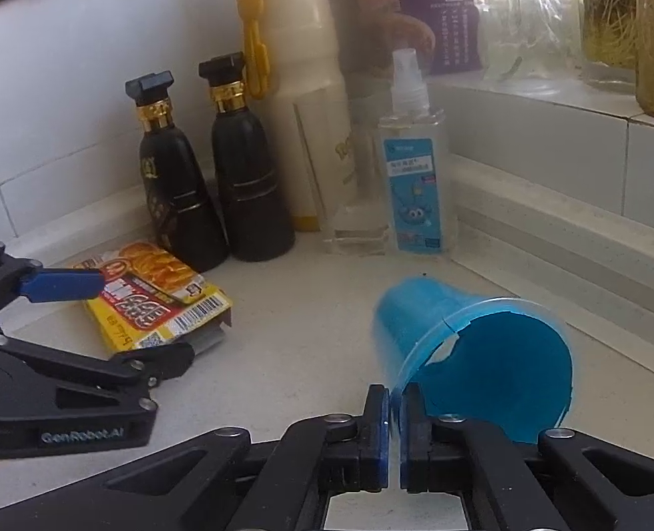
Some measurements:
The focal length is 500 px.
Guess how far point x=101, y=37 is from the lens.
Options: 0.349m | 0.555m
0.349m

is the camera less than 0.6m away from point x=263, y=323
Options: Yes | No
Yes

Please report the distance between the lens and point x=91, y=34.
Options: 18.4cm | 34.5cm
34.5cm

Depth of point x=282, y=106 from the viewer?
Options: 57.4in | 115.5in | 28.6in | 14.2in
14.2in

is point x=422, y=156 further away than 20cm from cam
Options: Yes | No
Yes

